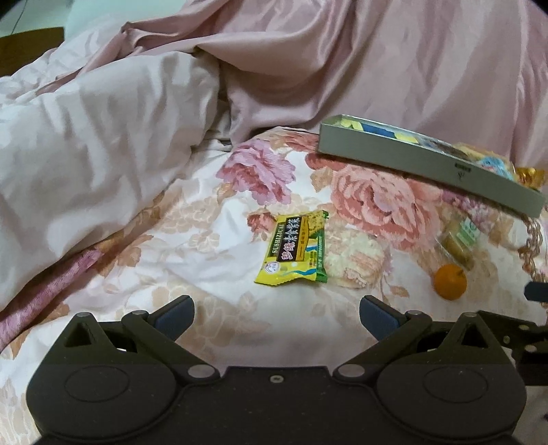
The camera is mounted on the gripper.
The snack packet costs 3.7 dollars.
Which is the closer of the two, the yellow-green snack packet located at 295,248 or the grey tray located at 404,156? yellow-green snack packet
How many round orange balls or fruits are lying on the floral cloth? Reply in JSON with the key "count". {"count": 1}
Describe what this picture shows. Black gripper jaws face a bed with floral fabric, where some small packaged items and a round orange object lie near a grey tray.
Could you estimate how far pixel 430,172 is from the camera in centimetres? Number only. 25.7
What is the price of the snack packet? The snack packet costs 3.7 dollars.
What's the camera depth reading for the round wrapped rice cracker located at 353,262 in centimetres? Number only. 21.3
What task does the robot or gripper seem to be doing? Picking up snacks, perhaps to put in a tray
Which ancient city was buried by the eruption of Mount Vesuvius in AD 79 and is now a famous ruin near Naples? Pompeii
